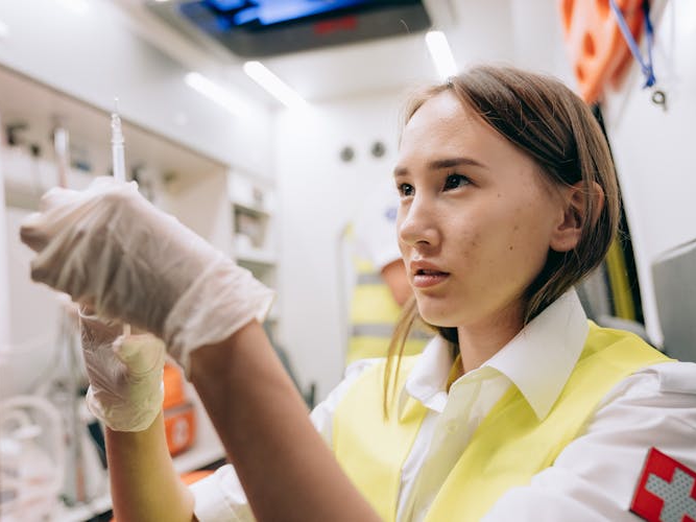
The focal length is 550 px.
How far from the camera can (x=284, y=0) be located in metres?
2.22

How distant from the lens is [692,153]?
113 centimetres

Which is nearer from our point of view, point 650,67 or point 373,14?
point 650,67

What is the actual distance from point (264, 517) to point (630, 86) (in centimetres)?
162

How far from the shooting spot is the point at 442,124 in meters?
0.86

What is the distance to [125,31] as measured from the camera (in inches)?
104

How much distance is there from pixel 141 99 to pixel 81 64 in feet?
1.20

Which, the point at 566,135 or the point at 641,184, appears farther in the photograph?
the point at 641,184

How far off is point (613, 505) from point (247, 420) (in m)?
0.41

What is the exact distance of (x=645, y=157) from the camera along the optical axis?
5.16 ft

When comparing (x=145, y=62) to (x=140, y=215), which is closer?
(x=140, y=215)

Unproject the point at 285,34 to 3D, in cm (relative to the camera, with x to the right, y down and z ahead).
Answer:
(-27, -99, 243)

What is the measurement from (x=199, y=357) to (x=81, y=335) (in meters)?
0.38

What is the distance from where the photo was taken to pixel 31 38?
2154 millimetres

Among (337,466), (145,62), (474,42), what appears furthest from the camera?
(474,42)

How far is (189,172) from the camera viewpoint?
3.40m

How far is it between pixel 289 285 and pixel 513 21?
7.58 feet

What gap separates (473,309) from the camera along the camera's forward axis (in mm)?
815

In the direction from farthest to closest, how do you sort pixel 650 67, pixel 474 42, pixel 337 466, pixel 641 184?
pixel 474 42, pixel 641 184, pixel 650 67, pixel 337 466

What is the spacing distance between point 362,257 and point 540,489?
1704mm

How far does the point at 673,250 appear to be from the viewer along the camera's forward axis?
1289 millimetres

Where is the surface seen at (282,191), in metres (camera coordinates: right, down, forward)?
(-0.50, -0.53, 4.23)

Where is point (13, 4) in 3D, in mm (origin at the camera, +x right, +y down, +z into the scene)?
(-1251, -957, 2088)
